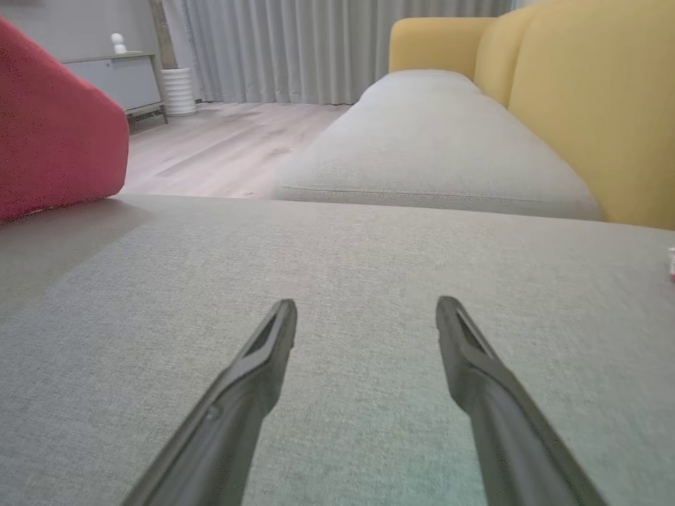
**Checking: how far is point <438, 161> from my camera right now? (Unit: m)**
0.600 m

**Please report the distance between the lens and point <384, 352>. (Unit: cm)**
19.3 cm

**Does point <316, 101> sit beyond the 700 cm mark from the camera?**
Nope

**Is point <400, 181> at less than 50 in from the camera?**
Yep

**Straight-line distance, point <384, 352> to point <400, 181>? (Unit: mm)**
419 mm

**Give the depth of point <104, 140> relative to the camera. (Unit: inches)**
15.4 in

